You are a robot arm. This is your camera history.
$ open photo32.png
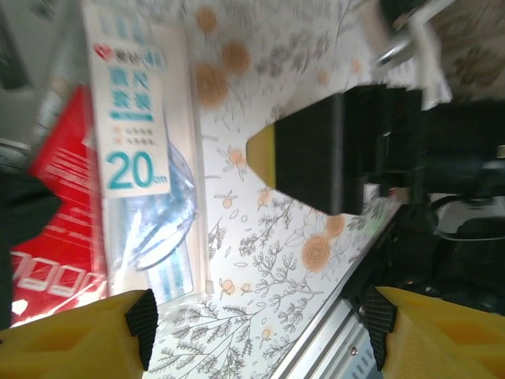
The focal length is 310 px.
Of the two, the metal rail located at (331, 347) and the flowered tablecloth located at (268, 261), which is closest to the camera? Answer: The flowered tablecloth.
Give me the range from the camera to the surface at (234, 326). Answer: Approx. 28.0 centimetres.
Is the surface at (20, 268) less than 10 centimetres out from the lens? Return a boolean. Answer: False
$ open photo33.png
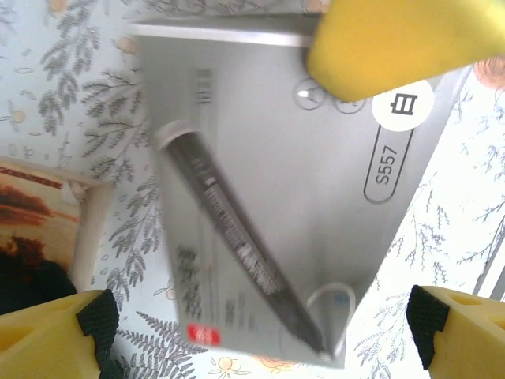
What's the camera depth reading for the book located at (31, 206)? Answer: Approx. 21.0 centimetres.
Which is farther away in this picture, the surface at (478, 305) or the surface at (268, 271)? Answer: The surface at (268, 271).
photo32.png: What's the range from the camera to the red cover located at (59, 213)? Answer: Approx. 19.4 centimetres.
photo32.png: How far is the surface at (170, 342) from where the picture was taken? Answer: Approx. 24.9 centimetres.
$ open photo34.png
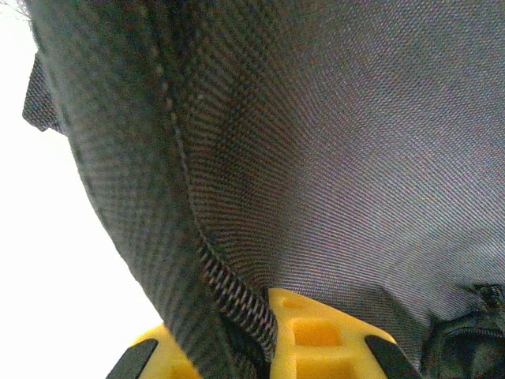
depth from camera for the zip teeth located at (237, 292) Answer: Approx. 6.0 centimetres.
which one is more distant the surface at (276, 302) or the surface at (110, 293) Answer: The surface at (110, 293).
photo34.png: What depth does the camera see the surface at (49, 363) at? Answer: Approx. 16.9 centimetres.
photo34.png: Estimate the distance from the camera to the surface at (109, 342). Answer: Approx. 17.9 centimetres.
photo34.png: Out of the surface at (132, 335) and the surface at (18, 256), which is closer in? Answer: The surface at (18, 256).
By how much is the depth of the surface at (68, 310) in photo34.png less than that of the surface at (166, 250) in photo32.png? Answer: 7.7 centimetres.
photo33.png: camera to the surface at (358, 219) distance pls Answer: Approx. 9.4 centimetres.
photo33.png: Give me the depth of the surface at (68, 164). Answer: Approx. 23.2 centimetres.
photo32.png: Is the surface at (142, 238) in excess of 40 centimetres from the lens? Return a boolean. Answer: False
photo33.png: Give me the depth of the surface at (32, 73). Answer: Approx. 23.1 centimetres.
